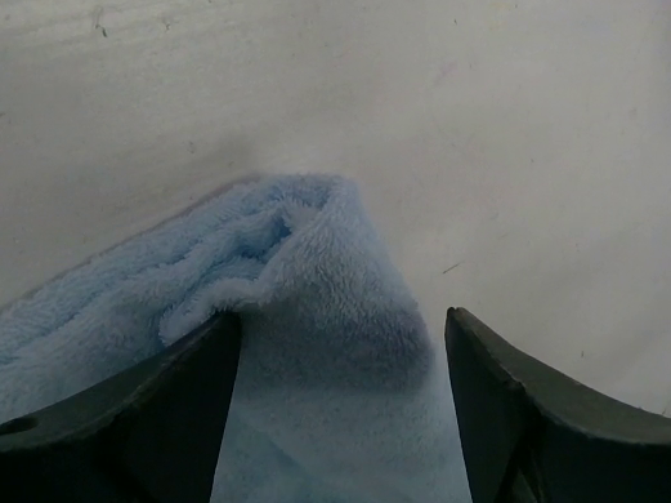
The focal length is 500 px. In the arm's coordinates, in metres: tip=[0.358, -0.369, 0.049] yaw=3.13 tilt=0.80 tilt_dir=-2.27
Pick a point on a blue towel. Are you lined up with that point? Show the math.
Blue towel: pixel (341, 445)
Spot straight below the gripper: (343, 314)
Gap right in the image ≈ 0.000 m
Gap up in the image ≈ -0.046 m
Image right, in the arm's axes = (cos(yaw), sin(yaw)) = (cos(3.13), sin(3.13)) = (-1.000, 0.012)
Image up, in the arm's axes = (-sin(yaw), cos(yaw)) = (-0.012, -1.000)
Move = gap right × image right + gap up × image up = 0.000 × (-1.000, 0.012) + (-0.046) × (-0.012, -1.000) = (0.001, 0.046) m
New position = tip + move = (0.358, -0.369) + (0.001, 0.046) = (0.359, -0.323) m
Length of the move = √(0.001² + 0.046²) = 0.046 m
Lined up (within 0.02 m)? 0.046 ≥ 0.02, so no
